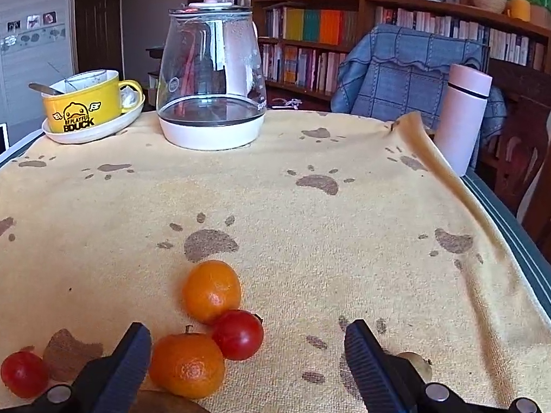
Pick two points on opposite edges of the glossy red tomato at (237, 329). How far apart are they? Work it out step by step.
True span ~ 2.9 cm
Endpoints: (237, 310), (237, 360)
Apparent span = 360 - 310 = 50 px
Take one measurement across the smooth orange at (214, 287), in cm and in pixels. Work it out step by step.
True span ~ 3.7 cm
Endpoints: (183, 304), (237, 276)
Apparent span = sqrt((237 - 183)**2 + (304 - 276)**2) = 61 px
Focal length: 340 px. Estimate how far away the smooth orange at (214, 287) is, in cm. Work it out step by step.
Distance = focal length * true span / apparent span = 340 * 3.7 / 61 = 20.6 cm
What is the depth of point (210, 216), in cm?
30.2
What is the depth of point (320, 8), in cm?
139.2
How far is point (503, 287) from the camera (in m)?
0.233
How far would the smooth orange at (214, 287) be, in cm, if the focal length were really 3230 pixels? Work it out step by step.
Distance = focal length * true span / apparent span = 3230 * 3.7 / 61 = 195.9 cm
